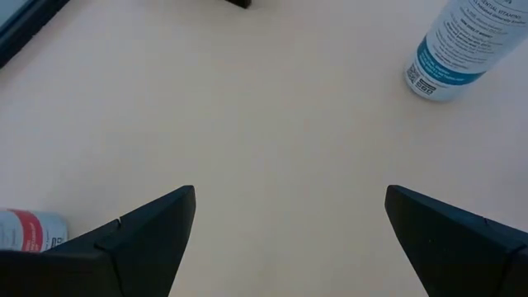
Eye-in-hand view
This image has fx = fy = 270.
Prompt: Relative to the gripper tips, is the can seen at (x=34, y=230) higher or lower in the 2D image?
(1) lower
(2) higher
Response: (1)

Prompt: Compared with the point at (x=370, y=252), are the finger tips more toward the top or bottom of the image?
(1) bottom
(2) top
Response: (2)

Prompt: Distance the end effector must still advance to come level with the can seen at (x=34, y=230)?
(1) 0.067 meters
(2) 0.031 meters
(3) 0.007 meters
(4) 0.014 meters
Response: (1)

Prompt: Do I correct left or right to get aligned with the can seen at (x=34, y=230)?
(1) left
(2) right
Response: (1)

